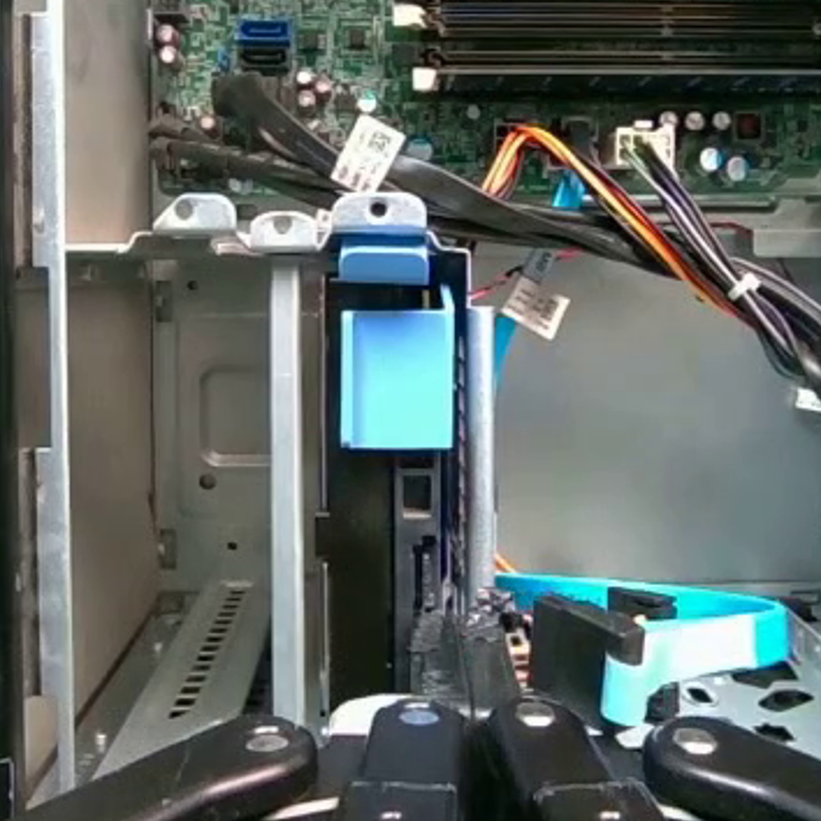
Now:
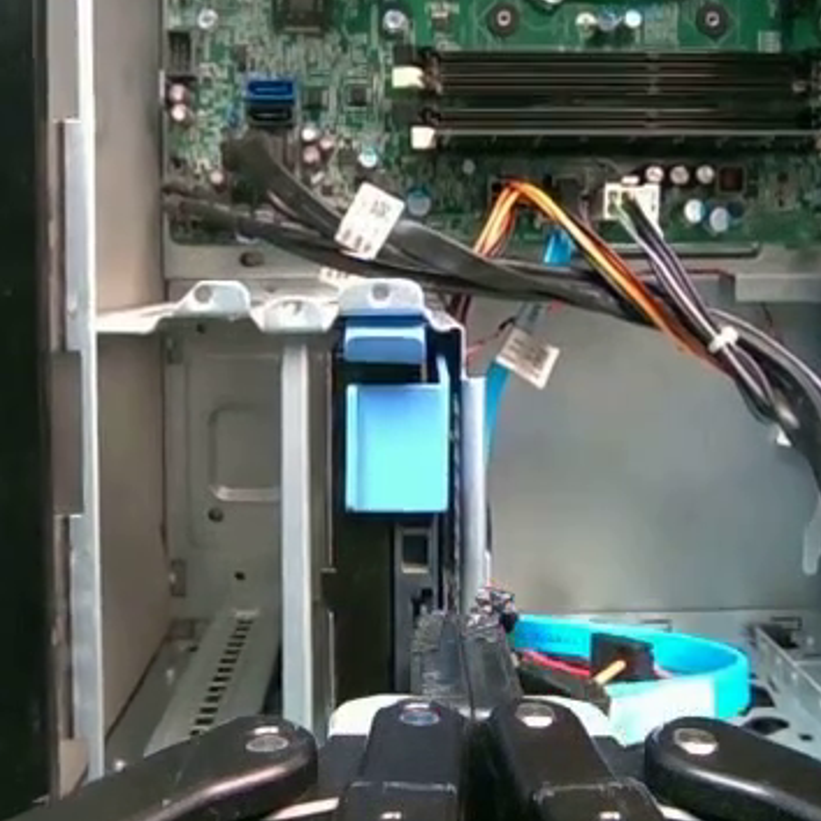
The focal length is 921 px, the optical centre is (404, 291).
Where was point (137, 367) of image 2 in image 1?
[123, 319]
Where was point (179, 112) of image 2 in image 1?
[168, 54]
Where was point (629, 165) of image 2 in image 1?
[642, 111]
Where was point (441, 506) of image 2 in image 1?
[445, 445]
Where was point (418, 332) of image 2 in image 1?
[420, 251]
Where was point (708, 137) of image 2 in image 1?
[725, 78]
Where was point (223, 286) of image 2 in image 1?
[206, 199]
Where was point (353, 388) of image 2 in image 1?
[349, 314]
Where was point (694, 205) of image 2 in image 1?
[710, 153]
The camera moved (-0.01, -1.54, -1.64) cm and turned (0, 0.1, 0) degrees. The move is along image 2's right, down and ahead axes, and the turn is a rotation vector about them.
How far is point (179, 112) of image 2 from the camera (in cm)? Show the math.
In image 1: (168, 54)
Lens distortion: small
Without the rotation = (168, 54) rotated by (0, -0.1, 0) degrees = (166, 54)
Disparity in y = 54 - 112 = -58 px
Pixels from centre = 54 - 291 = -237 px
Depth = (focal length * move down - pixels from centre * move ahead) / disparity = (921 * (-1.54) - (-237) * (-1.64)) / (-58) = (-1418.34 - 388.68) / (-58) = -1807.02 / (-58) = 31.2 cm
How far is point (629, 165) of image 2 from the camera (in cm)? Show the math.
In image 1: (642, 111)
Lens distortion: small
Without the rotation = (642, 111) rotated by (0, -0.1, 0) degrees = (640, 111)
Disparity in y = 111 - 165 = -54 px
Pixels from centre = 111 - 291 = -180 px
Depth = (focal length * move down - pixels from centre * move ahead) / disparity = (921 * (-1.54) - (-180) * (-1.64)) / (-54) = (-1418.34 - 295.2) / (-54) = -1713.54 / (-54) = 31.7 cm
